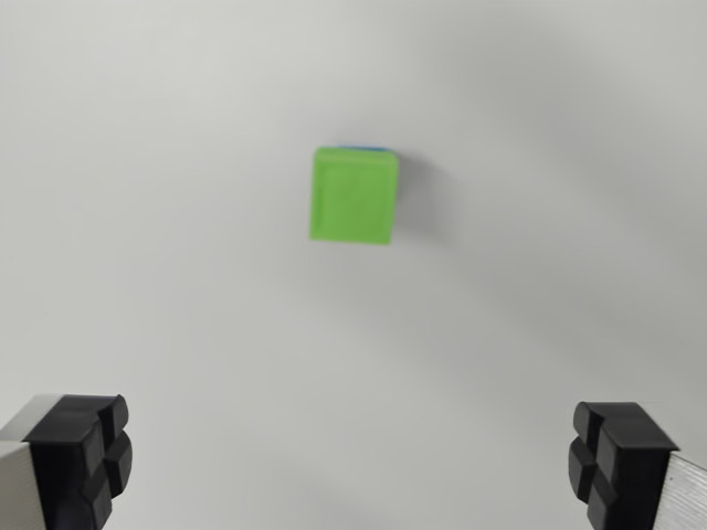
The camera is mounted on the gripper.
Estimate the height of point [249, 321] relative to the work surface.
0.0 cm

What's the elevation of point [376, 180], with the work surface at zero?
10.2 cm

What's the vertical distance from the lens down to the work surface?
45.8 cm

